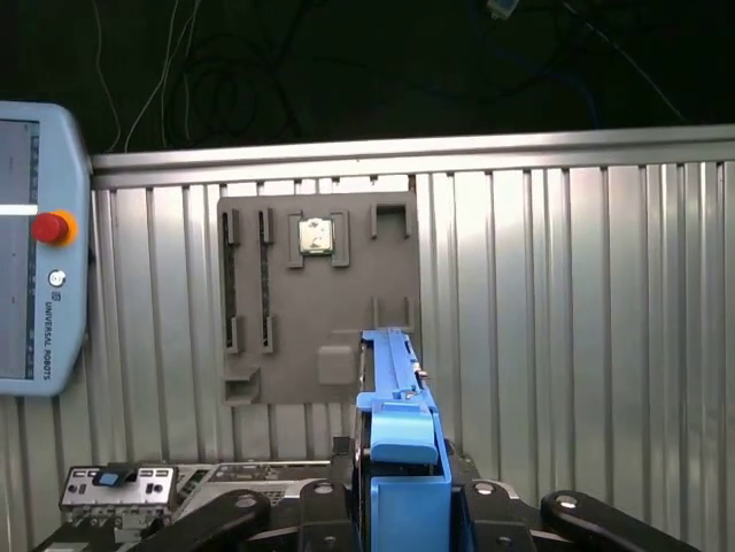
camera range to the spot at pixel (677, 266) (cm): 47.2
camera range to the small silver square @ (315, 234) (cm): 46.1
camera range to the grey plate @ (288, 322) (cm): 47.8
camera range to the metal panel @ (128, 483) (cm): 36.2
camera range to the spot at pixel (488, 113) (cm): 130.5
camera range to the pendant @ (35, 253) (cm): 45.5
